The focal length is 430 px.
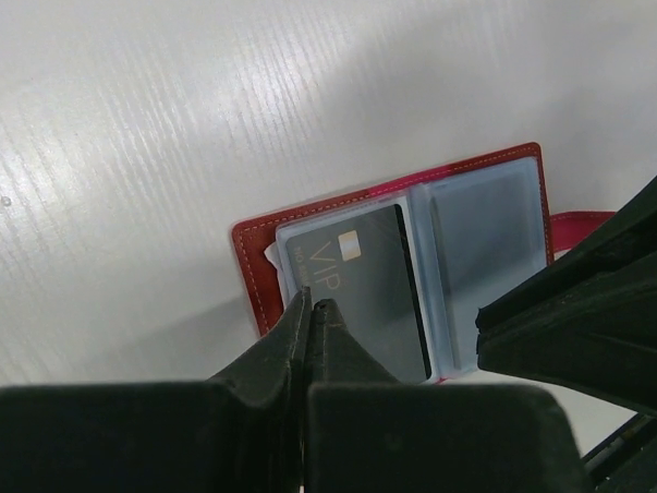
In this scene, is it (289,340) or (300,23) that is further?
(300,23)

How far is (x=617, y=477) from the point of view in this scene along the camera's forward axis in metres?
0.29

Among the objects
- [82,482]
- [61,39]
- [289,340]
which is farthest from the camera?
[61,39]

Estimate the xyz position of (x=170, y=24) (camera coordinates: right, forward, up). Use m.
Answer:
(-0.054, 0.146, 0.075)

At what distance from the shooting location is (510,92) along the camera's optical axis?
20.5 cm

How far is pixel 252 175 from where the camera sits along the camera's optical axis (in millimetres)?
164

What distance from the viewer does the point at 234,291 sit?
6.58 inches

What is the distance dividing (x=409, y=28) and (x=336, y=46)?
1.39 inches

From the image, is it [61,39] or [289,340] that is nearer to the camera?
[289,340]

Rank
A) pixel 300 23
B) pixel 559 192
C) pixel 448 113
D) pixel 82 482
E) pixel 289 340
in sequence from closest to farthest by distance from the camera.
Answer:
pixel 82 482 → pixel 289 340 → pixel 300 23 → pixel 448 113 → pixel 559 192

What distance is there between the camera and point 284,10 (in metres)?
0.16

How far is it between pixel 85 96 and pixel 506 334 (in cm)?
16.1

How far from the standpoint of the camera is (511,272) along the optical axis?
20.7 centimetres

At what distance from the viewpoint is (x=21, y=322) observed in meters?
0.14

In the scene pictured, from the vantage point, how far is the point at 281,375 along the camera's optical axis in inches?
3.17

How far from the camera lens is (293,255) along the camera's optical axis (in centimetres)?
16.6

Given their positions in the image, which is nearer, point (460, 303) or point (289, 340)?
point (289, 340)

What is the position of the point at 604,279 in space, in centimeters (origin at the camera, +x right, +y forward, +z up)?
(8.5, 12.8, -1.0)

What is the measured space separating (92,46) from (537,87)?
195 mm

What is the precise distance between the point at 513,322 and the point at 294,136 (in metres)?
0.11

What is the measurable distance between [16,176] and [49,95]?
0.090ft

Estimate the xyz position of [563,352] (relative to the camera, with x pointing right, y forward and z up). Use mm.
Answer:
(77, 137, -35)

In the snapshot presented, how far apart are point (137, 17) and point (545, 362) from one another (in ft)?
0.58
